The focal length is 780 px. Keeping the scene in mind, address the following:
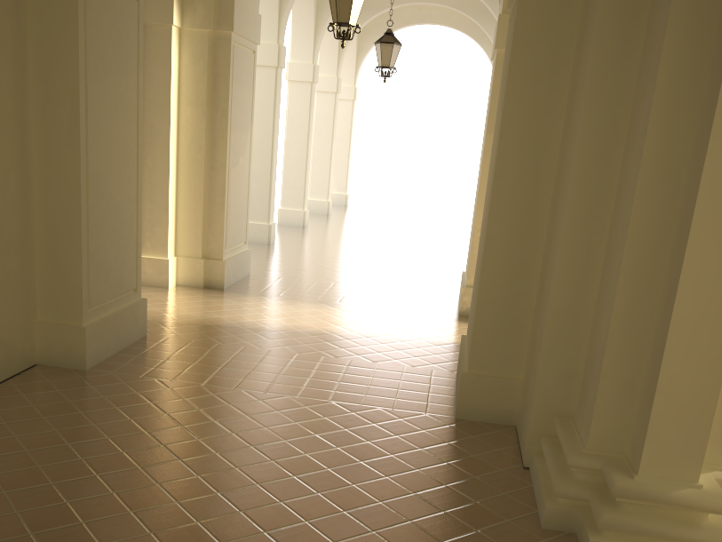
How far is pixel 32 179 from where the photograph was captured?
7058 mm

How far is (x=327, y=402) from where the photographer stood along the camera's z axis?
6995mm

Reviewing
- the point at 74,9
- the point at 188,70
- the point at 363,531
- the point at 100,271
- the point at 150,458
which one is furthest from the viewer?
the point at 188,70

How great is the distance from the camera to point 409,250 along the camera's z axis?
58.9ft

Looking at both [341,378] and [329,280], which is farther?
[329,280]

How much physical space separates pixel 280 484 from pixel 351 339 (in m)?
4.22

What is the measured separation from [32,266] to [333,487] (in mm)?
3752

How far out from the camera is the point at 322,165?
79.4ft

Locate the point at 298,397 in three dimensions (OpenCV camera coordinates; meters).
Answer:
(-0.57, 1.16, 7.04)

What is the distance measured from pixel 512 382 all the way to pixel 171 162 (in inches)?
255

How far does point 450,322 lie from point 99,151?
5350mm

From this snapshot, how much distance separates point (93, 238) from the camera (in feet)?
24.1

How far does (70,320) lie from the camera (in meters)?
7.25

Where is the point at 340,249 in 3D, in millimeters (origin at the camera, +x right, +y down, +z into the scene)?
(-449, -452, 17113)

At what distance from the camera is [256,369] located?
25.6ft

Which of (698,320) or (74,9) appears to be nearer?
(698,320)

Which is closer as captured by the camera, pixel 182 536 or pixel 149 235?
pixel 182 536

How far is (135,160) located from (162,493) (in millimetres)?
4327

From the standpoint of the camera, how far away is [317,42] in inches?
786

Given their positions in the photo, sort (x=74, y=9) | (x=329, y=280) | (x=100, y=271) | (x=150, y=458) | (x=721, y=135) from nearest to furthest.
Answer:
(x=721, y=135) < (x=150, y=458) < (x=74, y=9) < (x=100, y=271) < (x=329, y=280)

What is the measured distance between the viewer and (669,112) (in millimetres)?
4685

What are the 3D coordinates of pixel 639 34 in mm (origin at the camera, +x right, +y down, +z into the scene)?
(1797, -1507, 5362)

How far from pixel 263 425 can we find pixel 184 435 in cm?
69
